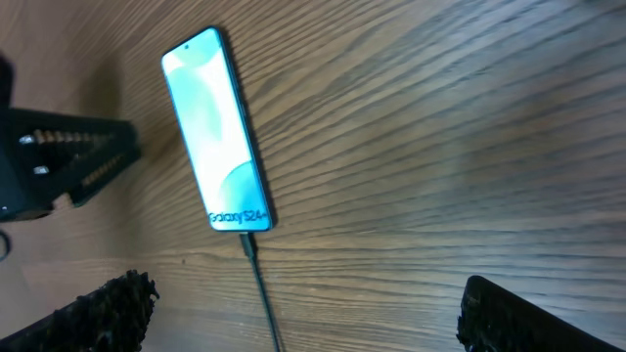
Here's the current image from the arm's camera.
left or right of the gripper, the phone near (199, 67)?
left
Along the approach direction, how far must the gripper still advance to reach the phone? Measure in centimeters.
18.2
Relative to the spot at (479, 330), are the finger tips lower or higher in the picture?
higher
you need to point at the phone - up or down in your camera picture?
up
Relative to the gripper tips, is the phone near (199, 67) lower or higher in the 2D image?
higher
